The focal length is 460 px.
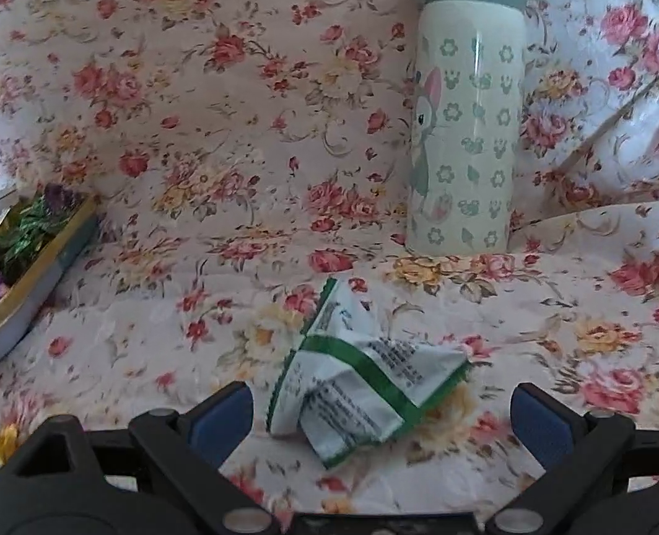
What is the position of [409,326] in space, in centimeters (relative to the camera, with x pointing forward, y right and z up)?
(20.4, 3.6, -2.6)

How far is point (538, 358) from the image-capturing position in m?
0.175

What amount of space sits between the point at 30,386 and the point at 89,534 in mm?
197

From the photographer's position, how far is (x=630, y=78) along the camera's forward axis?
206mm

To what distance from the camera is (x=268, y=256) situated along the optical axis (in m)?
0.277

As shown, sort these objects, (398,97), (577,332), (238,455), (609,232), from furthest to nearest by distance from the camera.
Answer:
1. (398,97)
2. (609,232)
3. (577,332)
4. (238,455)

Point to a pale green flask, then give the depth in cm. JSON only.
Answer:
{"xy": [467, 117], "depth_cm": 22.9}

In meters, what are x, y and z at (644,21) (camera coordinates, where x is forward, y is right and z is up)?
(0.183, 0.166, 0.138)

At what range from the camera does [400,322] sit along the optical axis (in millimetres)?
206

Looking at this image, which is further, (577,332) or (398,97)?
(398,97)

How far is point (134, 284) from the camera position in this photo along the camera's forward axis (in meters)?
0.270

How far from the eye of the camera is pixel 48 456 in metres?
0.073

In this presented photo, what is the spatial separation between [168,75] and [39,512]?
0.299 m

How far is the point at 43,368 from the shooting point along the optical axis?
0.211 metres

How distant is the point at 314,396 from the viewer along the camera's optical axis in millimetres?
150

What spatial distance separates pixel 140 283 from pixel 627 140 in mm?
303

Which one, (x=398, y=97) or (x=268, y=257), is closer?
(x=268, y=257)

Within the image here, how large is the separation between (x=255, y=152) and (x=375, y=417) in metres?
0.243
